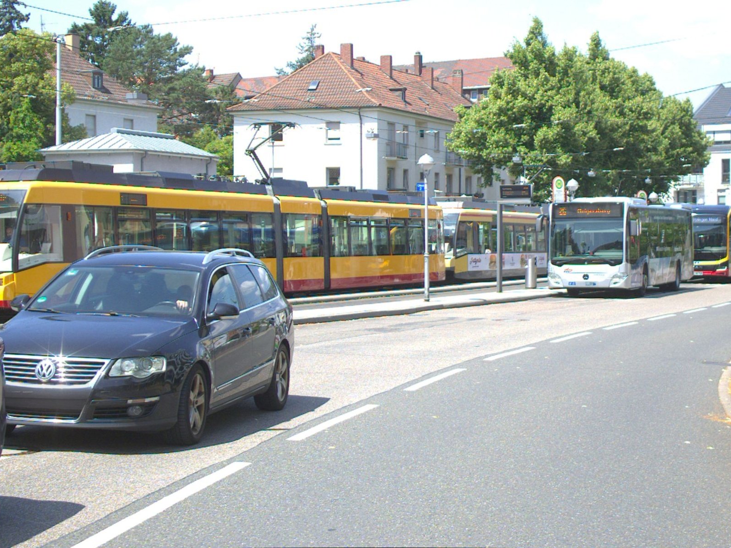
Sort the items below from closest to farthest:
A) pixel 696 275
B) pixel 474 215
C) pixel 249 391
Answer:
pixel 249 391
pixel 696 275
pixel 474 215

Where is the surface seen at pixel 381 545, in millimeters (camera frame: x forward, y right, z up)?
(7997, 83, -1378)

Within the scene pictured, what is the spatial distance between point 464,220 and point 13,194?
3067 centimetres

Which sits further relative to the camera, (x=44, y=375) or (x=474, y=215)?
(x=474, y=215)

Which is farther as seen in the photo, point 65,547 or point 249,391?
point 249,391

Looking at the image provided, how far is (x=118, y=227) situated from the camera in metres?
39.8

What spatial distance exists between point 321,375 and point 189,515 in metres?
9.46

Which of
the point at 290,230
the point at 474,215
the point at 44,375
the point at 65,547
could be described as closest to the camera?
the point at 65,547

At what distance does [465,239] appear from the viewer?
61572 millimetres

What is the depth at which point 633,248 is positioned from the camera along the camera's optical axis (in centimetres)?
4670

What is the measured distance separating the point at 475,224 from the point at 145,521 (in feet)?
172

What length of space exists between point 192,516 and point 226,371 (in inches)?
151

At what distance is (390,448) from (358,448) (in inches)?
10.2

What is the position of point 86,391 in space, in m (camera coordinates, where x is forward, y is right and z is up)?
(11.18, -1.99, -0.84)

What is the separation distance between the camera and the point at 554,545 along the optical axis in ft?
26.8

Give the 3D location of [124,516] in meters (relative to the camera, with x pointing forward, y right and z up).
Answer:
(8.76, -1.35, -1.35)

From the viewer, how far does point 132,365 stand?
1150cm

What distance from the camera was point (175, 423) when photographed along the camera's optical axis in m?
11.6

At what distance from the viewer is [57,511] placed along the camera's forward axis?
349 inches

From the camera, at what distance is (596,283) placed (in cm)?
4699

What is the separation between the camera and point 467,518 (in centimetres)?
892

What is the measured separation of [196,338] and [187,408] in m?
0.56

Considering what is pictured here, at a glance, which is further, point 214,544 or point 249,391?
point 249,391
